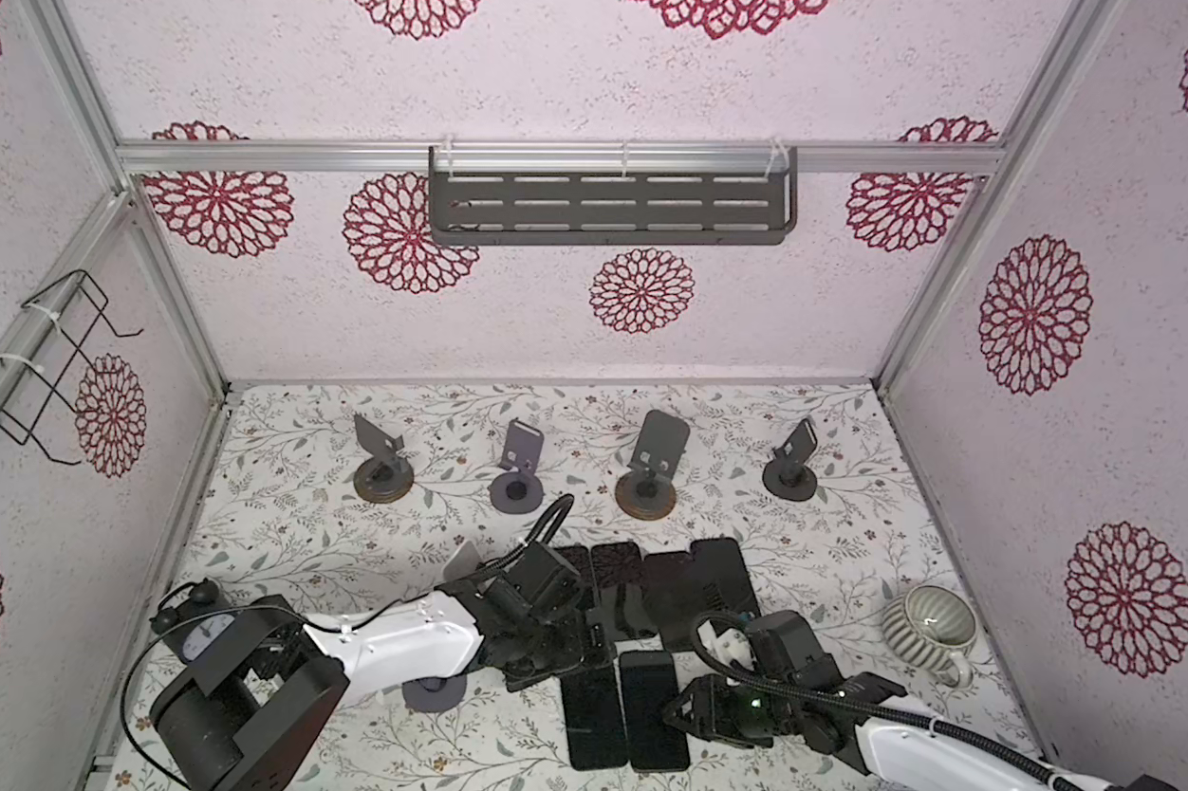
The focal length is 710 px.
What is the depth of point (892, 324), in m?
1.204
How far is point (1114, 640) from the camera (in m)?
0.812
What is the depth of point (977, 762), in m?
0.524
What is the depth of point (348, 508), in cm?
107.6
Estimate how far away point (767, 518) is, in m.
1.064
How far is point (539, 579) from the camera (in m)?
0.704
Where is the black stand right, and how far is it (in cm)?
(788, 476), 107.2 cm
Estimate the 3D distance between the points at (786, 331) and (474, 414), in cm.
55.6
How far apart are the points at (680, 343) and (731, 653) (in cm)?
59.4
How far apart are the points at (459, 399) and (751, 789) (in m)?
0.733
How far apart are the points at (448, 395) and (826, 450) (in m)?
0.635
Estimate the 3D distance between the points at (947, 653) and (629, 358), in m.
0.659
